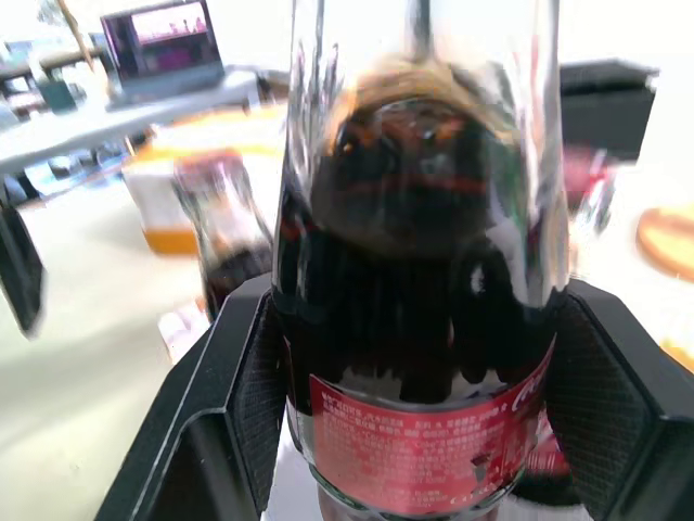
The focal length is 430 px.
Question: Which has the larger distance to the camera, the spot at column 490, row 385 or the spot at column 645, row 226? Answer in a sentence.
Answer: Of the spot at column 490, row 385 and the spot at column 645, row 226, the one with the larger depth is the spot at column 645, row 226.

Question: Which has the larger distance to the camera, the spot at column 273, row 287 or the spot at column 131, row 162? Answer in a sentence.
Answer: Of the spot at column 273, row 287 and the spot at column 131, row 162, the one with the larger depth is the spot at column 131, row 162.

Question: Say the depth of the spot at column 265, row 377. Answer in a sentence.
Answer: From where the picture was taken, the spot at column 265, row 377 is about 6.9 cm away.

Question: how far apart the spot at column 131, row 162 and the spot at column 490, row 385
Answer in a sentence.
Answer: The spot at column 490, row 385 lies at a distance from the spot at column 131, row 162 of about 44.7 cm.

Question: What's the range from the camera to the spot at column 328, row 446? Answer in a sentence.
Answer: The camera sees the spot at column 328, row 446 at a depth of 7.2 cm.

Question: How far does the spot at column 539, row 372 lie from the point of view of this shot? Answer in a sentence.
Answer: As far as I can tell, the spot at column 539, row 372 is 6.8 cm from the camera.

